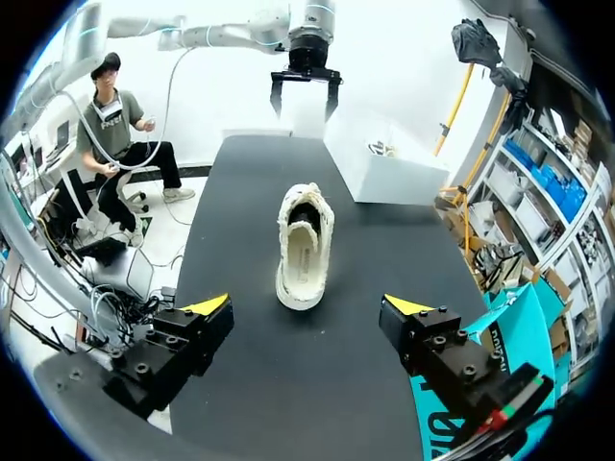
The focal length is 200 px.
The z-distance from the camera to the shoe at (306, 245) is 319mm.
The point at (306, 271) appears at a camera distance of 317mm.
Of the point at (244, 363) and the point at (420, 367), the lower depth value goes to the point at (420, 367).
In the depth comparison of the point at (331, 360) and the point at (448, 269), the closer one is the point at (331, 360).
